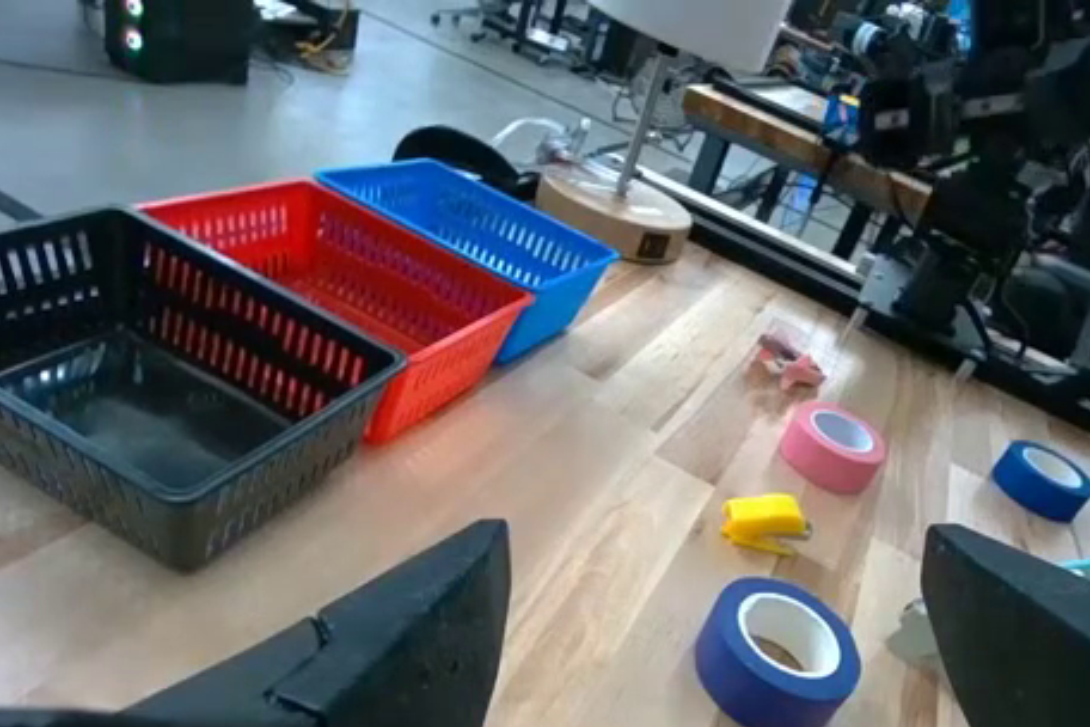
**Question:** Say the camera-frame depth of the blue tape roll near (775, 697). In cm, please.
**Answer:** About 28.5 centimetres.

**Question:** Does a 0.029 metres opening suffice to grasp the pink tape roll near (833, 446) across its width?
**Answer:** No.

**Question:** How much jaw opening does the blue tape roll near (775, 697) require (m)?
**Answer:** About 0.058 metres.

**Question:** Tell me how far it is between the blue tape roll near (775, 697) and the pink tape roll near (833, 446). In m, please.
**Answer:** About 0.204 metres.

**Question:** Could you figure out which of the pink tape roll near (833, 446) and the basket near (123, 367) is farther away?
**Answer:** The pink tape roll.

